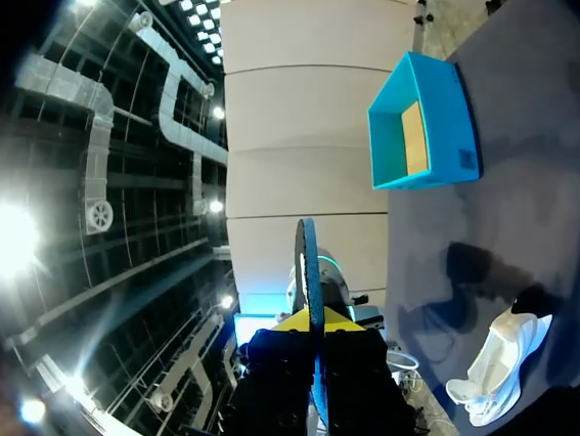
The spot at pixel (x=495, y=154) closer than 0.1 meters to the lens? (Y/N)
N.
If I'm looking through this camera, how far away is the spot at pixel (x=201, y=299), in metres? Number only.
5.60
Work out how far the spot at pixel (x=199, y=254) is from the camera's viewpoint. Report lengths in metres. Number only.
5.70
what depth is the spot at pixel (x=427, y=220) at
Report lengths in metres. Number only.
0.56
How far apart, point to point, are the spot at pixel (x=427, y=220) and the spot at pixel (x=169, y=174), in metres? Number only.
5.57
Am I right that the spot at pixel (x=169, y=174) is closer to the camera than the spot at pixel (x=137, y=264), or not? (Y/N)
N.
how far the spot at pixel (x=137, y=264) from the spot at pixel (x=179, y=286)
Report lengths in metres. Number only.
1.39
